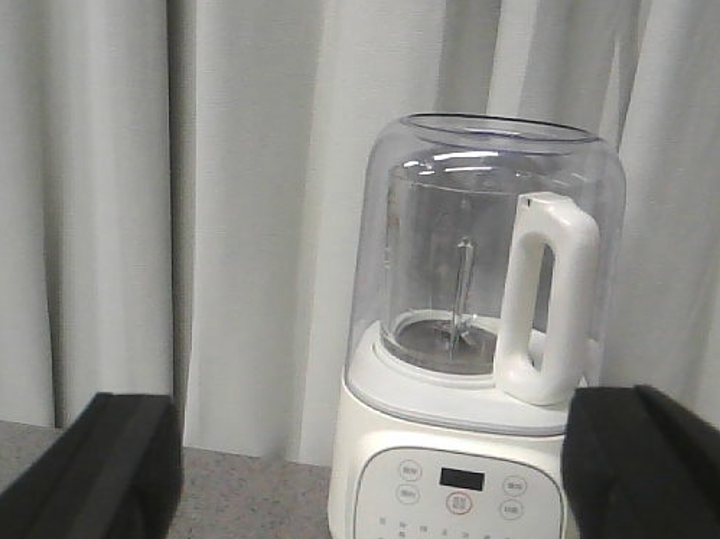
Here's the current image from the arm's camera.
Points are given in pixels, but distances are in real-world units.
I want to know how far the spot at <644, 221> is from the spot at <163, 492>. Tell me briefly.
The distance is about 23.8 inches.
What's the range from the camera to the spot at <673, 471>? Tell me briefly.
About 3.4 inches.
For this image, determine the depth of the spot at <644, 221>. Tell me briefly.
Roughly 24.8 inches from the viewpoint.
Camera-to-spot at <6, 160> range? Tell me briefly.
Approximately 27.2 inches.
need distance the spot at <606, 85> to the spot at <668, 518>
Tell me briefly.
That's roughly 24.6 inches.
